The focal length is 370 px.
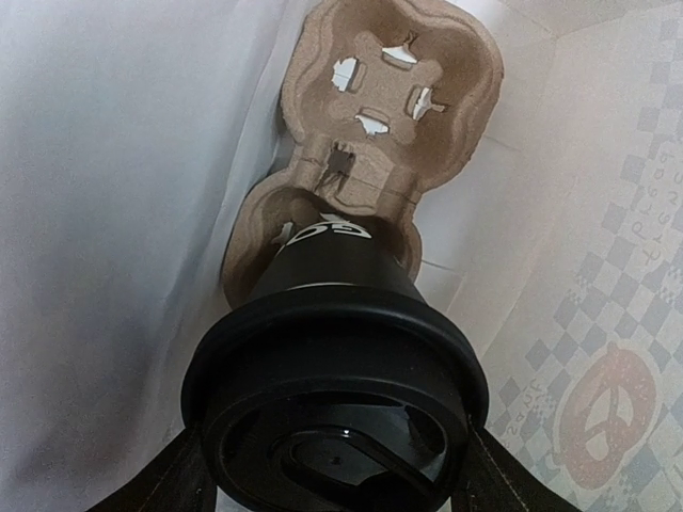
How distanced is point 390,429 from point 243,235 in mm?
126

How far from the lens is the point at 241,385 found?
0.244 ft

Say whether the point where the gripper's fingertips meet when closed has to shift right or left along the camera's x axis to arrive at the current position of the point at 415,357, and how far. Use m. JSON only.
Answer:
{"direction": "right", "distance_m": 0.018}

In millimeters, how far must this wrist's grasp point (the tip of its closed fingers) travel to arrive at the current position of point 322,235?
82

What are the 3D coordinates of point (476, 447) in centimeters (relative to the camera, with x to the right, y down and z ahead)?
(3.6, 4.7, 7.7)

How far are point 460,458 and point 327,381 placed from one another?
43 mm

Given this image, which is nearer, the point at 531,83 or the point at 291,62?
the point at 291,62

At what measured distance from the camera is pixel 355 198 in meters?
0.184

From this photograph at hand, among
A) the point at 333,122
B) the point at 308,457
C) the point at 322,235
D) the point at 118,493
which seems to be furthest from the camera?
the point at 333,122

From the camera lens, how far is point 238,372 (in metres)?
0.078

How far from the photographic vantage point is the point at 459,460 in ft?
0.257

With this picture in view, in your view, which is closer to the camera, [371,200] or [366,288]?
[366,288]

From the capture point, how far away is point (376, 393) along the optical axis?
2.79 inches

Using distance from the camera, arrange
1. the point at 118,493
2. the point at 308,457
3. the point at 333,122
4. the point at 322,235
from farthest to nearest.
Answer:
the point at 333,122, the point at 322,235, the point at 308,457, the point at 118,493

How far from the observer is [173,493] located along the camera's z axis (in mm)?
67

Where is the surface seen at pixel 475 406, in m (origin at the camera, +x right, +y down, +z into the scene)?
(0.038, 0.040, 0.087)

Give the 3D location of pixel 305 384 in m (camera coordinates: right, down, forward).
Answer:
(-0.005, 0.026, 0.070)

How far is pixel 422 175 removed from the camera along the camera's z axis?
0.181 metres

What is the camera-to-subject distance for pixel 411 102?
18.0 centimetres

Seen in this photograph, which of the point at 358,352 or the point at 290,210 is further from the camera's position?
the point at 290,210

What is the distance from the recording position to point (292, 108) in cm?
16.4

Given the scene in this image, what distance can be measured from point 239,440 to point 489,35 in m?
0.199

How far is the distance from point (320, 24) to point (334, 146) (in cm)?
6.4

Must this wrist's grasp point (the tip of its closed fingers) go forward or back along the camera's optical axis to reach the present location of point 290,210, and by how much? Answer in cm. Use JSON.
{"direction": "forward", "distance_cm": 9.7}

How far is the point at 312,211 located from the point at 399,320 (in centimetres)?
12.1

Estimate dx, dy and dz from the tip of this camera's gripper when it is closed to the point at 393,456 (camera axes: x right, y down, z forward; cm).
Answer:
(1.5, -0.3, -1.4)
